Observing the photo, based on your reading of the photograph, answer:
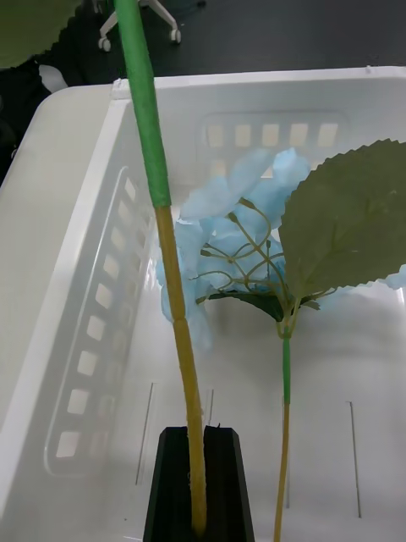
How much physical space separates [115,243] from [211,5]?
2.25m

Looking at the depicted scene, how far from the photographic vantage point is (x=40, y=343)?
19.9 centimetres

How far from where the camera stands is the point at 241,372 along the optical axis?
10.88 inches

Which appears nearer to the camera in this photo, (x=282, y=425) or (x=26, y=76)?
(x=282, y=425)

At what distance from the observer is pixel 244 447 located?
0.25 meters

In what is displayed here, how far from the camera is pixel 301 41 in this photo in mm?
1675

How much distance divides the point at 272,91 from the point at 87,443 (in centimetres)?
30.6

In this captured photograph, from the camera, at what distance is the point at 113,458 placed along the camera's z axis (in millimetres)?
260

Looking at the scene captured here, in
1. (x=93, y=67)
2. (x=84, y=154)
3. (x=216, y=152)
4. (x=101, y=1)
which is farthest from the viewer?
(x=101, y=1)

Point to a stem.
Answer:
(173, 279)

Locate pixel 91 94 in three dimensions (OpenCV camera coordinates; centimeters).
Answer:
(-16.4, -26.6, 49.4)

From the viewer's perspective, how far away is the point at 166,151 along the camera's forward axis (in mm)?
328

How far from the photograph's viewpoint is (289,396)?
26.1cm

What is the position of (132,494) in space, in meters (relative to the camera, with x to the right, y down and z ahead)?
(-0.052, 0.168, 0.247)

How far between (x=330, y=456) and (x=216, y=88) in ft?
0.98

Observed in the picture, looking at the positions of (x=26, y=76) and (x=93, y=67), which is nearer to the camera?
(x=26, y=76)

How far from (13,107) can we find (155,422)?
2.520 feet

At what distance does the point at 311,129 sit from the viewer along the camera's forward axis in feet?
0.96
